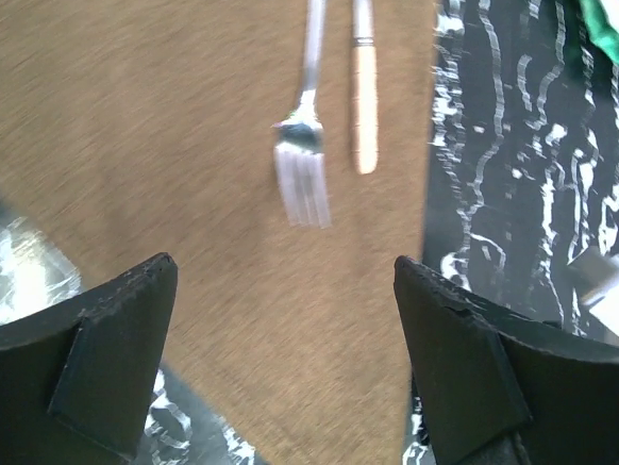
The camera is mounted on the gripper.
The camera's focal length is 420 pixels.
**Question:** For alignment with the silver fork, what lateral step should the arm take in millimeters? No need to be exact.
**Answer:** Looks like 5 mm to the right.

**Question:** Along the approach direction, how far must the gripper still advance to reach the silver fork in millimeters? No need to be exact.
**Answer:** That'd be 101 mm.

